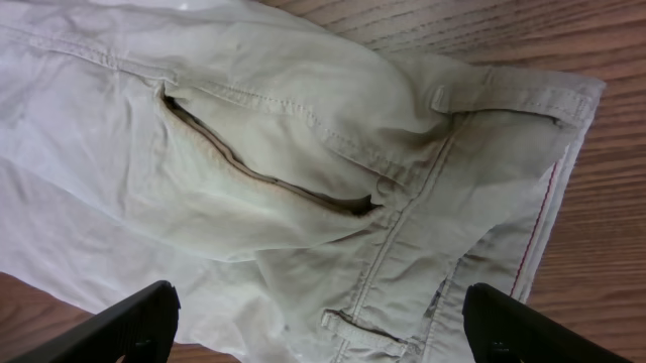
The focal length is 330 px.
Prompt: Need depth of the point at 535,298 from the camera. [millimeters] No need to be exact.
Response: The estimated depth of the point at 535,298 from the camera is 221 millimeters.

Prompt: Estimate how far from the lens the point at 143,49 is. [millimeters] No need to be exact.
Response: From where the picture was taken, the point at 143,49 is about 223 millimeters away.

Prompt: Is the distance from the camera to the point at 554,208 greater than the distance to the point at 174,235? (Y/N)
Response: N

